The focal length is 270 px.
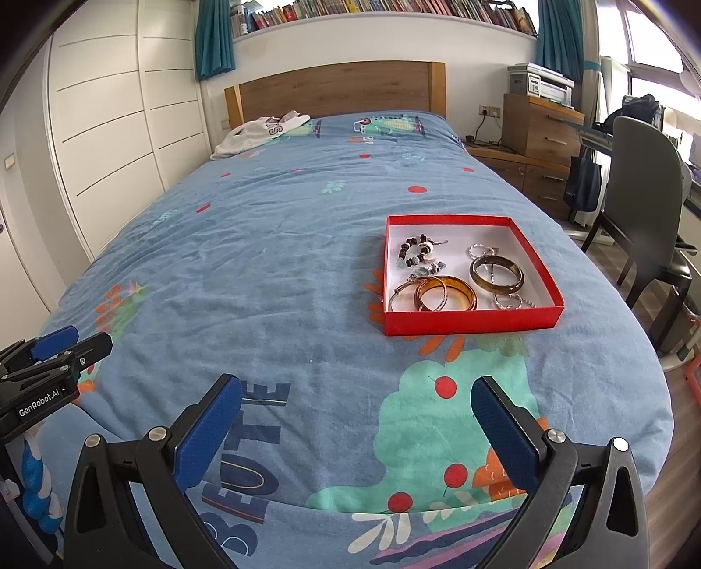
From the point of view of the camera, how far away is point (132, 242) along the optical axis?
560 mm

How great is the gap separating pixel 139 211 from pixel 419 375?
166.8 cm

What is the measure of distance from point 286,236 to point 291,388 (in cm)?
28.1

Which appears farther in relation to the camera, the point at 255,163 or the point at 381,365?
the point at 255,163

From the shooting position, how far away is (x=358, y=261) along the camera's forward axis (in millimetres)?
373

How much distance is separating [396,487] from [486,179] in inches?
30.99

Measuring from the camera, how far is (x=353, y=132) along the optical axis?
123.2 cm

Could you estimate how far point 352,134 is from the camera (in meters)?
1.225

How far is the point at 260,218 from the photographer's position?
509 millimetres

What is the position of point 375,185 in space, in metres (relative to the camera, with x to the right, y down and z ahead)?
(0.046, -0.276, 0.617)

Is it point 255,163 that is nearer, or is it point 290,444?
point 290,444

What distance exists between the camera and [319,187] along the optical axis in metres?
0.625

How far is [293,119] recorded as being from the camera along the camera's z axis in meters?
1.306

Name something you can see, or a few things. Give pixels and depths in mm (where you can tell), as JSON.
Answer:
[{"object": "wooden dresser", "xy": [541, 127], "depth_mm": 1131}, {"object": "brown bangle", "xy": [497, 274]}, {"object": "white garment", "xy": [259, 131], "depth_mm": 1288}, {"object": "dark bead bracelet", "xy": [414, 251]}, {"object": "grey chair", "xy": [644, 184]}, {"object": "wooden headboard", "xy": [338, 90], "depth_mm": 1422}]

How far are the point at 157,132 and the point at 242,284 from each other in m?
1.680

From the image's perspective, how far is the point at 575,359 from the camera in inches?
8.39

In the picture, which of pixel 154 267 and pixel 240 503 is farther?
pixel 154 267

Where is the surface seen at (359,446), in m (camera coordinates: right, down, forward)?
(0.002, 0.121, 0.198)
